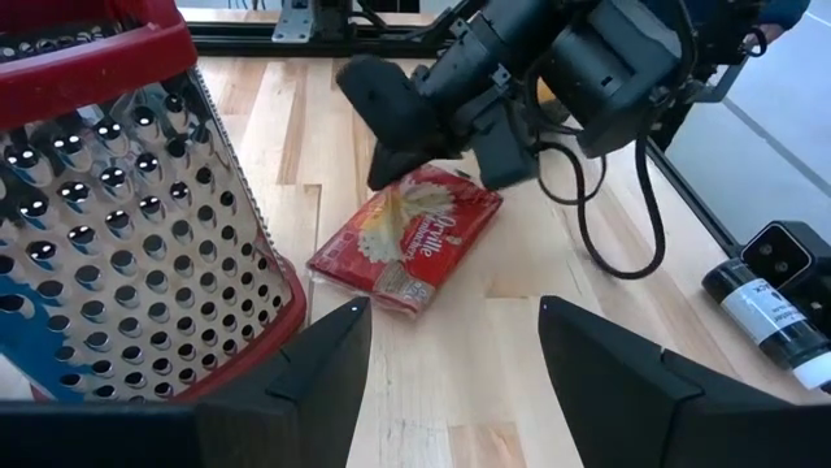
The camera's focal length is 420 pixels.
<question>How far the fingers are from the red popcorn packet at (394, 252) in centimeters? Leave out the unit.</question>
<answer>21.9</answer>
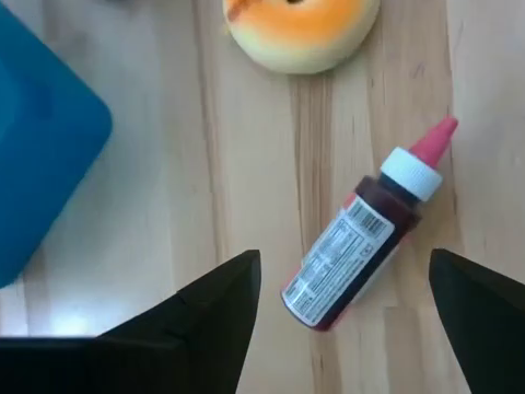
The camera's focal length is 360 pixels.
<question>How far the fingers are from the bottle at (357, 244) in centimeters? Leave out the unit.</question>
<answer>4.3</answer>
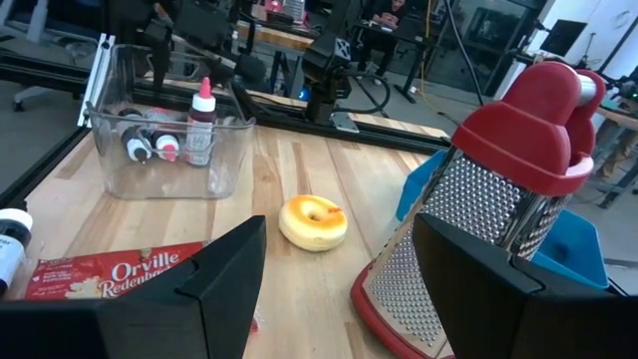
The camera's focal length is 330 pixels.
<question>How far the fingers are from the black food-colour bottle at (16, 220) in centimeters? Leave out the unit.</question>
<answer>30.8</answer>
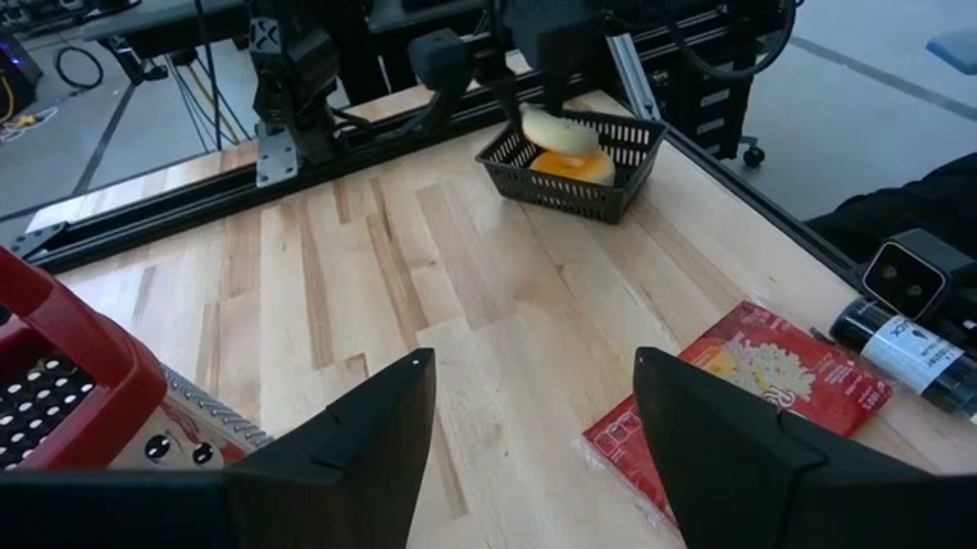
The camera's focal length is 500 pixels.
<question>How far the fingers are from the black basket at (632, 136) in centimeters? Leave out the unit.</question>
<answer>42.9</answer>
